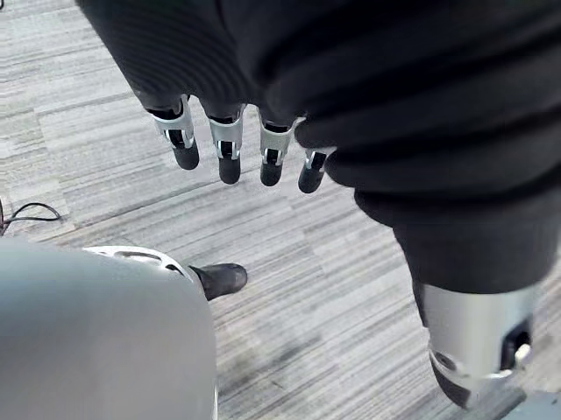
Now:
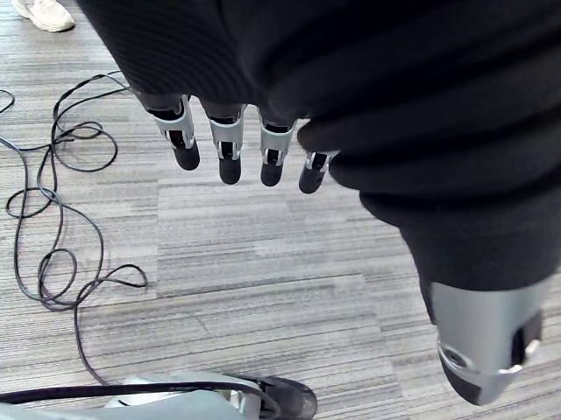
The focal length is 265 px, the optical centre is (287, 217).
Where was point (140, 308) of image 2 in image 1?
[62, 241]
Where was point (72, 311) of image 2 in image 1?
out of view
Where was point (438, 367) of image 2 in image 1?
[342, 227]
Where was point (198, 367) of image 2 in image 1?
hidden
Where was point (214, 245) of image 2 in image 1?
[120, 167]
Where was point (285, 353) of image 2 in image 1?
[214, 246]
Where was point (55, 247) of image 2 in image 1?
out of view
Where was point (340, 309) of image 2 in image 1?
[257, 200]
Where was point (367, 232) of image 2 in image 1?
hidden
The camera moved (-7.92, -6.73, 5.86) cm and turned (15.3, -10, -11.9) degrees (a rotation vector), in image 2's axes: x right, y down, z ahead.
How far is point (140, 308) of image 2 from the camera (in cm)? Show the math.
In image 1: (62, 241)
Lens distortion: small
With the camera's turn undone = (62, 241) rotated by (-15.3, 10, 11.9) degrees = (119, 268)
Parallax in y = 268 - 308 = -40 px
Pixels from centre = 268 - 217 = 51 px
Depth = (focal length · move down - pixels from centre · move ahead) / parallax = (265 · (-6.73) - 51 · 5.86) / (-40) = (-1783.45 - 298.86) / (-40) = -2082.31 / (-40) = 52.1 cm
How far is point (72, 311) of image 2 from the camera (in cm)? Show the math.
In image 1: out of view, so can't triangulate
Depth by eye ≈ 50.6 cm
